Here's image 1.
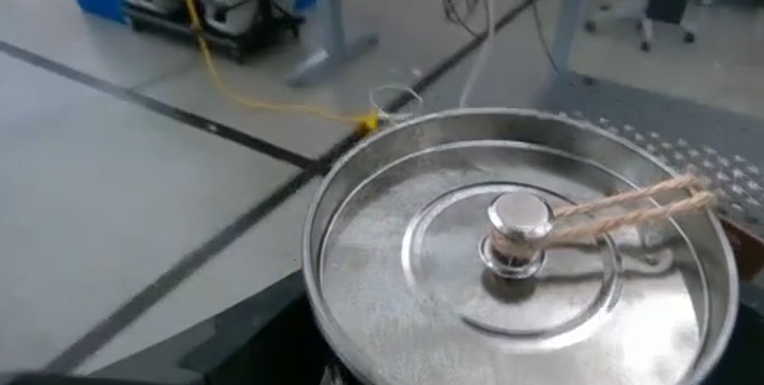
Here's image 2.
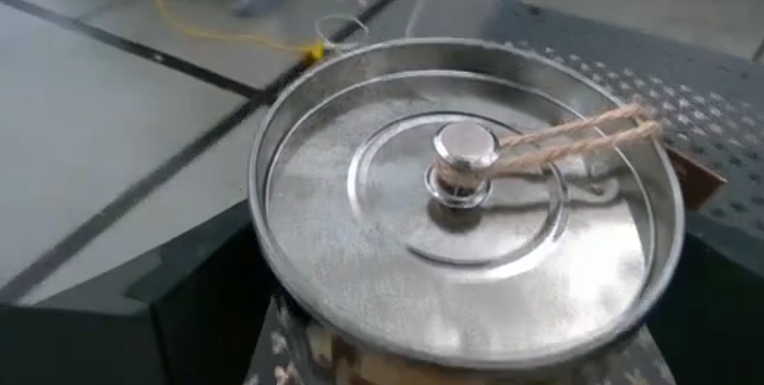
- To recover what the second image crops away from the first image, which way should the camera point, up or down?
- up
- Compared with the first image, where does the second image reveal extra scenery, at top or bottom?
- bottom
